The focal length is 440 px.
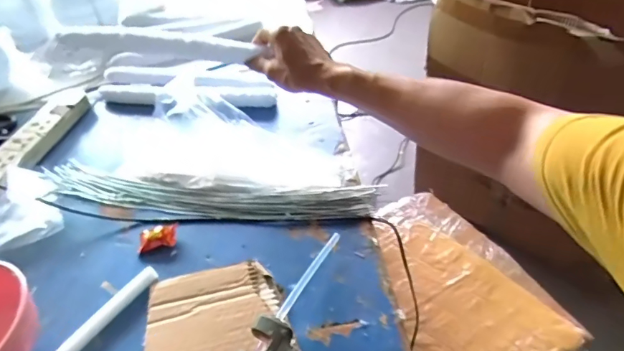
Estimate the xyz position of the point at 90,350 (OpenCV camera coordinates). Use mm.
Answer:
(-221, 174, 432)

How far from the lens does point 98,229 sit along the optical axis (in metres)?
0.550

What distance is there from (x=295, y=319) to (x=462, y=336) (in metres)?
0.308

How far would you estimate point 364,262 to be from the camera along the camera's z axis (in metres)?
0.481

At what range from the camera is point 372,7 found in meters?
2.493

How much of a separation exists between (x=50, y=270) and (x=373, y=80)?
43.2 centimetres

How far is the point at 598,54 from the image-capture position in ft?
2.507

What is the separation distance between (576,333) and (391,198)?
98.4 centimetres

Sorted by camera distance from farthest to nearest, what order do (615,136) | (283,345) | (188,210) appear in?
1. (188,210)
2. (283,345)
3. (615,136)

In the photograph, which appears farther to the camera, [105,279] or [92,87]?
[92,87]

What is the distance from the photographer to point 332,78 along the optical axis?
45.8 centimetres

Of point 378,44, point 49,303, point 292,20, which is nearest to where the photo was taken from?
point 49,303

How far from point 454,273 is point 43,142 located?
67.7cm

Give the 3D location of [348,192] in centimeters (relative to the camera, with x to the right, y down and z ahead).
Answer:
(4.4, 2.0, 53.7)

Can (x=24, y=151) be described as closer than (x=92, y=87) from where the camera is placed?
Yes

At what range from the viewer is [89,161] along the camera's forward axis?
708mm

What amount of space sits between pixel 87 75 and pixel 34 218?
1.370 ft

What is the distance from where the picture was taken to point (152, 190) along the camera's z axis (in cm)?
58.3

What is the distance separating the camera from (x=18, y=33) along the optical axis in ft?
3.238

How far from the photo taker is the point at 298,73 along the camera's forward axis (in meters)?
0.470

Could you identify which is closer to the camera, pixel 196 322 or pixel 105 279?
pixel 196 322

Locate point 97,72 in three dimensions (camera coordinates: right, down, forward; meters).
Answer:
(-0.441, -0.210, 0.884)

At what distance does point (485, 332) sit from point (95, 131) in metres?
0.704
